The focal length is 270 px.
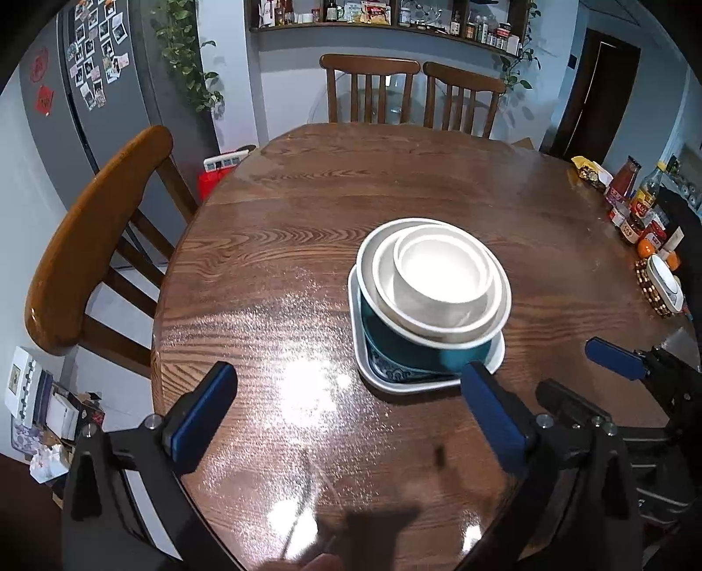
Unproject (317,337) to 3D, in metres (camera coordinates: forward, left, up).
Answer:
(0.251, 0.033, -0.047)

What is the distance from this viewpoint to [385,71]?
2.872 feet

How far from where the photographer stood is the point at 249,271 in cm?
29.5

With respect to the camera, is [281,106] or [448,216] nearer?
[448,216]

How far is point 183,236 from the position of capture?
332mm

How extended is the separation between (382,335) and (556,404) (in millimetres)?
138

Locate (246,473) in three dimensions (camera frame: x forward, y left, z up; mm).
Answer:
(173, 88, -154)

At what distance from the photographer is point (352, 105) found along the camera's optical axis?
1.004 meters

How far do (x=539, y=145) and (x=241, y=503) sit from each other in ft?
6.626

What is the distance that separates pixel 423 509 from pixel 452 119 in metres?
1.452

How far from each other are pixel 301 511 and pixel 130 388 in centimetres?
118.1

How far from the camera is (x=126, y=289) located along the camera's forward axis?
0.943ft

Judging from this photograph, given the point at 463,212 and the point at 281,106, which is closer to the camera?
the point at 463,212

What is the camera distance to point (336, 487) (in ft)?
0.565

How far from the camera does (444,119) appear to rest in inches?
41.78

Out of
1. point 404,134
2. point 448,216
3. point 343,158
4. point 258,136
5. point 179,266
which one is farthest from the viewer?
point 258,136

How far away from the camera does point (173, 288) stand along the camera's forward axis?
0.912ft

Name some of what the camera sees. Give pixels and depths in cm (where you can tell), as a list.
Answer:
- round wooden table (285, 229): 33.8 cm
- square white plate (397, 380): 21.5 cm
- teal bowl (413, 347)
- grey fridge (97, 88)
